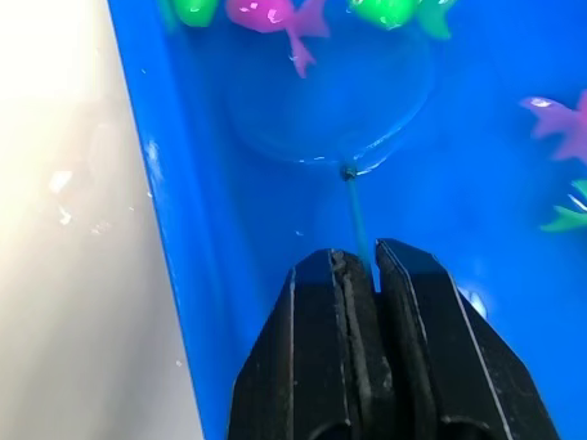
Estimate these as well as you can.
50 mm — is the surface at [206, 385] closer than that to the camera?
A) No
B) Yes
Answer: A) No
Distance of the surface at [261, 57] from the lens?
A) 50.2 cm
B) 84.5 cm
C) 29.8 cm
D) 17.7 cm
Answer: D) 17.7 cm
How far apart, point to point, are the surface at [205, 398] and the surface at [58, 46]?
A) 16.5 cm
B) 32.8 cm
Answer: A) 16.5 cm
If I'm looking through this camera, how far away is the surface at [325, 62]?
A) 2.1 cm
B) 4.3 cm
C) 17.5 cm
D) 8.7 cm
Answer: C) 17.5 cm
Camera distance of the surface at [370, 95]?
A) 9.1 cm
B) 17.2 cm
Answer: B) 17.2 cm
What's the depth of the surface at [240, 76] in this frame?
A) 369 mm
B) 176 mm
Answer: B) 176 mm
